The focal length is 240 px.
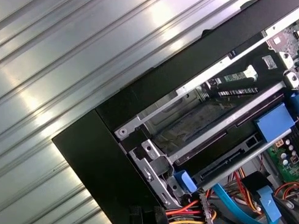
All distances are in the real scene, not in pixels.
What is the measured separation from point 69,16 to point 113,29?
0.060 metres

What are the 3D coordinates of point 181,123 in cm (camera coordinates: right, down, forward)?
(3.8, 1.4, 30.0)

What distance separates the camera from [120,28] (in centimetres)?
33.0

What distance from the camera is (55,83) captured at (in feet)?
1.050

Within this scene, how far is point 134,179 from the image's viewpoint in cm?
16.1

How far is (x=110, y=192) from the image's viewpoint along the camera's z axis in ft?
0.522

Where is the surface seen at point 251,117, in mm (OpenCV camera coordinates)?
(79, 4, 192)

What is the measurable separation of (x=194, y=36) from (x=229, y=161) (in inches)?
8.13

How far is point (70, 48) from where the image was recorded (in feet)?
1.054

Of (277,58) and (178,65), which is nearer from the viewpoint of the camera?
(178,65)

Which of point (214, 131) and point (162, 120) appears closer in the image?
point (214, 131)

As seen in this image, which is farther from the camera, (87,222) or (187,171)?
(87,222)

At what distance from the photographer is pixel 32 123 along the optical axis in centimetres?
31.7

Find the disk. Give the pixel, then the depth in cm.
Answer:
(226, 158), 19.1 cm

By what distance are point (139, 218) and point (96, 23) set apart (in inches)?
10.79

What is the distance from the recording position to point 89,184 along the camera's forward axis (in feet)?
0.516

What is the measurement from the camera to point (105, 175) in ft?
0.519

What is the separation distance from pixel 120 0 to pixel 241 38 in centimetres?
21.4
